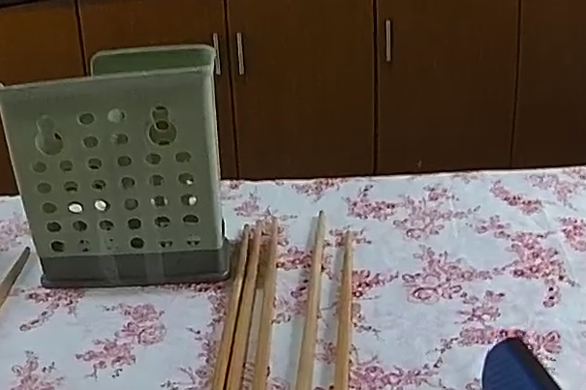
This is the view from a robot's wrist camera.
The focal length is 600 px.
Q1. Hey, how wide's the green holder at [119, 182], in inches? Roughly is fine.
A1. 5

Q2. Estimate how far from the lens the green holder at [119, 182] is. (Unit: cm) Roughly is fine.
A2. 36

